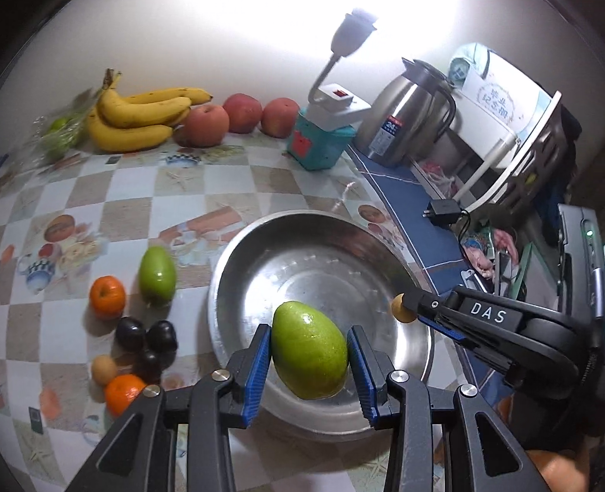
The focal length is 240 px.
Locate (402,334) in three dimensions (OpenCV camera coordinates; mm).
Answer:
(116, 100, 243)

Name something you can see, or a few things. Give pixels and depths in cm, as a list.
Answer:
- green mango (309,356): 9.2 cm
- steel basin (264,243): 24.0 cm
- steel kettle (408,119): 42.8 cm
- teal box (321,144): 33.9 cm
- desk (121,212): 21.5 cm

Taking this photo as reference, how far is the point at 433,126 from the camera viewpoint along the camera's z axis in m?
0.527

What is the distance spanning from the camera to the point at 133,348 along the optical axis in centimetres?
13.7

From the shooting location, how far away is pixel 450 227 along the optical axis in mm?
479

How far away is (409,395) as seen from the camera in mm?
59

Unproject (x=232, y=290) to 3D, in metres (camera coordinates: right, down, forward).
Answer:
(-0.061, 0.038, 0.199)

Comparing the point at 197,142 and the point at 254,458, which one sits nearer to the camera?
the point at 254,458

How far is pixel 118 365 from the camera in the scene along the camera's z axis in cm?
13.3

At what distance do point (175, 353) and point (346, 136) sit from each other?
35.8 centimetres

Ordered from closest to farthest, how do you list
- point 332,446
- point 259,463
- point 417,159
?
point 259,463, point 332,446, point 417,159

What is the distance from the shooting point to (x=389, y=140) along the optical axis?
46.4cm

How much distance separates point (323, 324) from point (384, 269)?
0.654 ft

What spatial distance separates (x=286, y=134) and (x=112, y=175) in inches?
12.06

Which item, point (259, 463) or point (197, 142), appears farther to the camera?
point (197, 142)

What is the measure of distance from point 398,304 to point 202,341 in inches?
6.56

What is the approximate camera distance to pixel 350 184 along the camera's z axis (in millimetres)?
397

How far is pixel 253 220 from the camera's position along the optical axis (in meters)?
0.273
